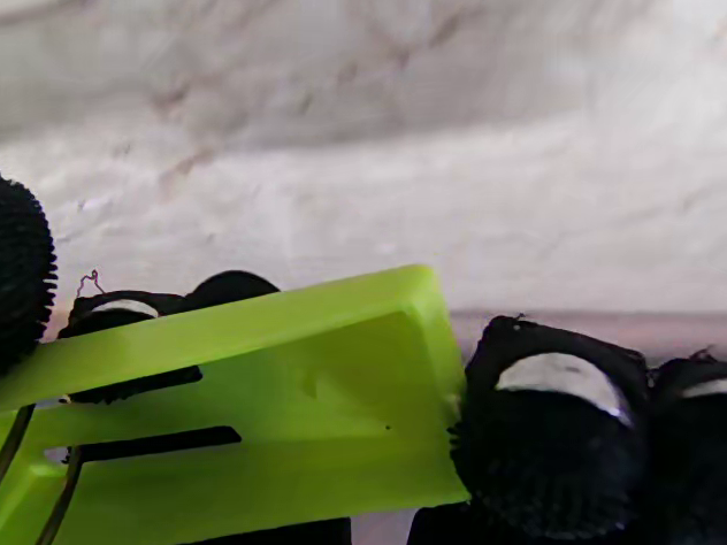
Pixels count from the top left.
estimated depth of the point at <698, 15> (inches): 5.0
estimated depth of the point at <196, 22> (inches): 5.0
estimated depth of the point at <545, 46> (inches): 5.4
estimated depth of the point at <21, 14> (inches): 4.9
estimated depth of the point at <718, 248> (inches): 11.4
estimated depth of the point at <71, 259> (inches): 13.6
